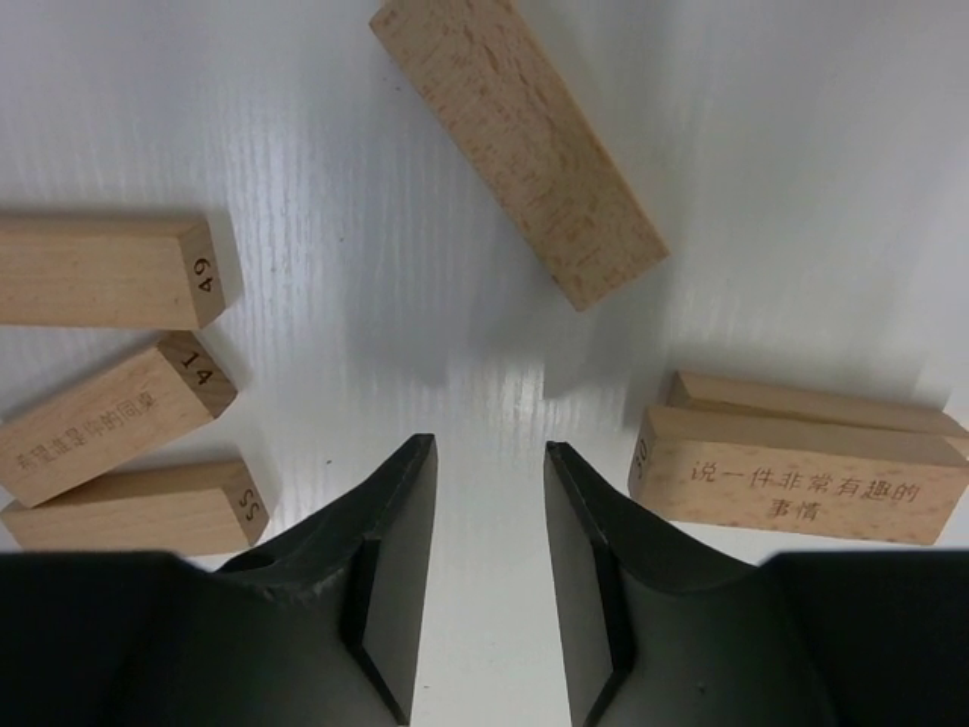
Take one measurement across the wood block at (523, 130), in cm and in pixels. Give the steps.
Real size ≈ 2.4 cm
Opposite edges: (474, 167), (571, 96)
Apparent size = √((571 − 474)² + (167 − 96)²) = 120 px
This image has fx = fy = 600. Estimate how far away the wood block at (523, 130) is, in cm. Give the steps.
Depth = focal length × real size ÷ apparent size = 600 × 2.4 ÷ 120 = 12.0 cm
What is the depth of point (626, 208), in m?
0.127
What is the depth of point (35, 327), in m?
0.163
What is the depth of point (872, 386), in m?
0.158
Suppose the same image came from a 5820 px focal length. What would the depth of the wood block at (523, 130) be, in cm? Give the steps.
Depth = focal length × real size ÷ apparent size = 5820 × 2.4 ÷ 120 = 116.4 cm
